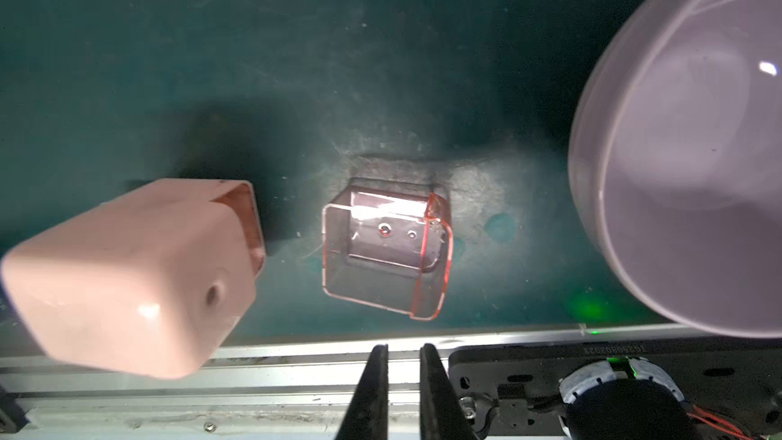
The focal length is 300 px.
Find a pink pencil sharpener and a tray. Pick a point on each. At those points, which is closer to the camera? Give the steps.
Pink pencil sharpener: pixel (135, 273), depth ≈ 10.6 cm
Tray: pixel (386, 250), depth ≈ 17.9 cm
Compare the depths: 10.6 < 17.9
Answer: pink pencil sharpener
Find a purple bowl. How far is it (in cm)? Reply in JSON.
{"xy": [705, 151], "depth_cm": 13.3}
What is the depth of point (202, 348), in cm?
12.4
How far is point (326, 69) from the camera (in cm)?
14.9
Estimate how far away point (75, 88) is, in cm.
16.8
